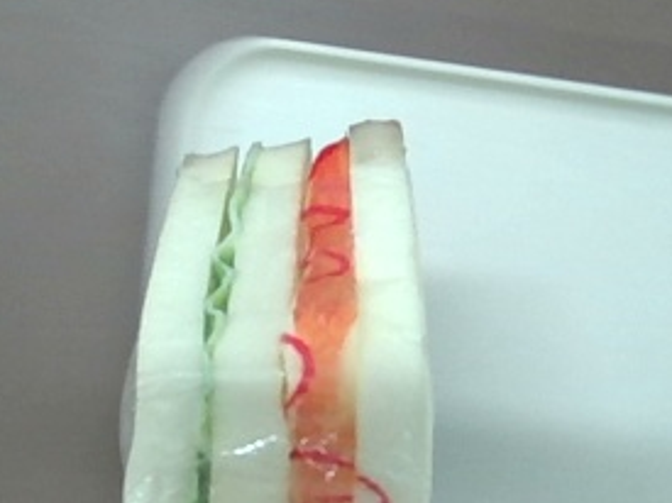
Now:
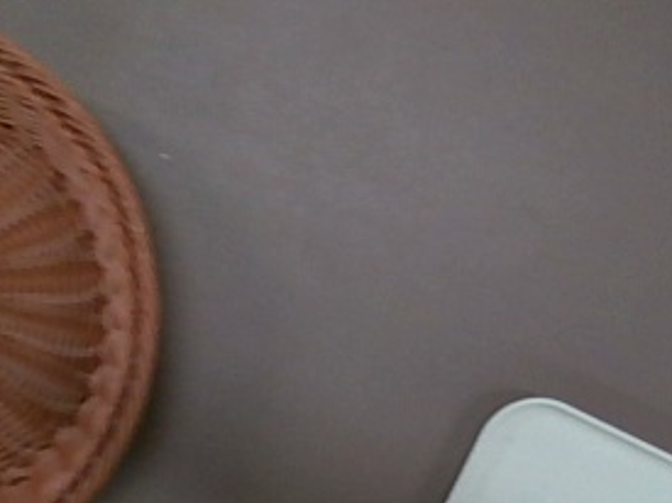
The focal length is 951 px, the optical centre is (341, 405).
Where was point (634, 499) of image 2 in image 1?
[444, 169]
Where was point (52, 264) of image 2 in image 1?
out of view
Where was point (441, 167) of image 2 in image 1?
out of view
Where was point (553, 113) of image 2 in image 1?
out of view
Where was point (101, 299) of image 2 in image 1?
out of view
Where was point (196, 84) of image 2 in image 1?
out of view
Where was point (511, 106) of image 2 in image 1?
out of view
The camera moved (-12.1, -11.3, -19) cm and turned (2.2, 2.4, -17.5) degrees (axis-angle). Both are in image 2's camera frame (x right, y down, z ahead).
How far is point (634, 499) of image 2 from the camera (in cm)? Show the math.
Match in image 1: (444, 169)
Lens distortion: small
With the camera's turn undone = (444, 169) rotated by (-2.2, -2.4, 17.5) degrees = (464, 243)
Disparity in y = 243 - 499 = -256 px
Pixels from centre = 243 - 405 = -162 px
Depth = (focal length * move down - pixels from centre * move ahead) / disparity = (951 * (-11.3) - (-162) * (-19)) / (-256) = (-10746.3 - 3078) / (-256) = -13824.3 / (-256) = 54.0 cm
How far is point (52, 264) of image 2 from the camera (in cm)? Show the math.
Match in image 1: out of view, so can't triangulate
Estimated depth: about 50.4 cm
